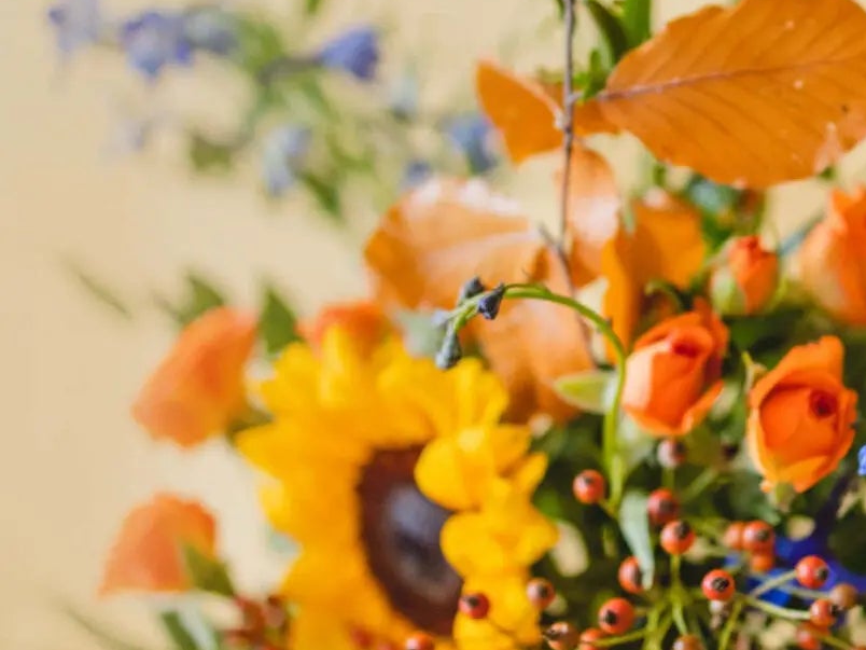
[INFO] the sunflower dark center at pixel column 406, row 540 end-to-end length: 0.055m.
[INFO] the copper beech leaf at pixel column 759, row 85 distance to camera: 0.538m.
